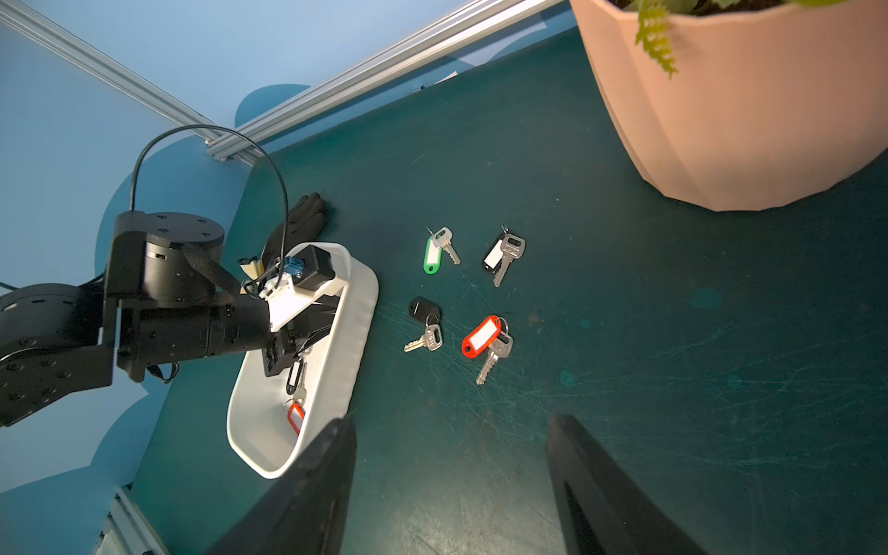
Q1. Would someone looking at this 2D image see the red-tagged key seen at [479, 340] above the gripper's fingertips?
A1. yes

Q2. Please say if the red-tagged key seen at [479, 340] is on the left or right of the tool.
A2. right

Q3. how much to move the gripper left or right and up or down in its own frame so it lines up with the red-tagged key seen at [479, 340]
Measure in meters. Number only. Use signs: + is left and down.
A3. [-0.030, 0.115]

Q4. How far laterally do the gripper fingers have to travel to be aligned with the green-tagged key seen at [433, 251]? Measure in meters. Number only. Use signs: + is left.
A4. 0.020

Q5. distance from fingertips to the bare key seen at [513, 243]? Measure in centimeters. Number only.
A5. 26.0

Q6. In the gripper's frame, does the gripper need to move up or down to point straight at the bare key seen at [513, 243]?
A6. down

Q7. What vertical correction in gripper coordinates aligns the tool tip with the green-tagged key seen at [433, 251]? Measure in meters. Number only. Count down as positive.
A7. 0.070

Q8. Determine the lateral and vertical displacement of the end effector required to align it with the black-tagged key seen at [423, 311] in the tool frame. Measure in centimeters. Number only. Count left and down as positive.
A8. [2.9, 11.9]

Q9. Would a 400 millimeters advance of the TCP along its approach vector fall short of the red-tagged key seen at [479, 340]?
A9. no

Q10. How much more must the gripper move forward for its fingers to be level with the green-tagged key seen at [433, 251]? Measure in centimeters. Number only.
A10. 29.3

